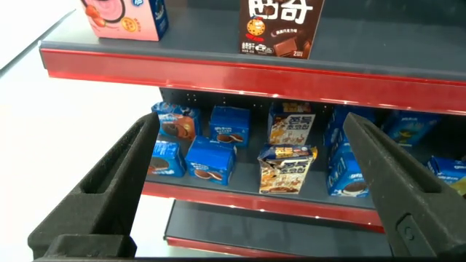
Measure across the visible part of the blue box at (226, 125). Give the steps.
Actual size ≈ 11.0 cm
Endpoints: (209, 123), (249, 128)
Size in the image = √((249 − 209)² + (128 − 123)²) = 40 px
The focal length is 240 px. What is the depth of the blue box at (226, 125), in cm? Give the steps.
Distance = focal length × actual size ÷ size in the image = 240 × 11.0 ÷ 40 = 66.0 cm
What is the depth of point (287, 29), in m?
0.270
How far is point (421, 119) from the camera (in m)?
0.601
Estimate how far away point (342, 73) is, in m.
0.286
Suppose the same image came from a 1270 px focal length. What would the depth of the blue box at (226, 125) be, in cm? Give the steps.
Distance = focal length × actual size ÷ size in the image = 1270 × 11.0 ÷ 40 = 349.2 cm
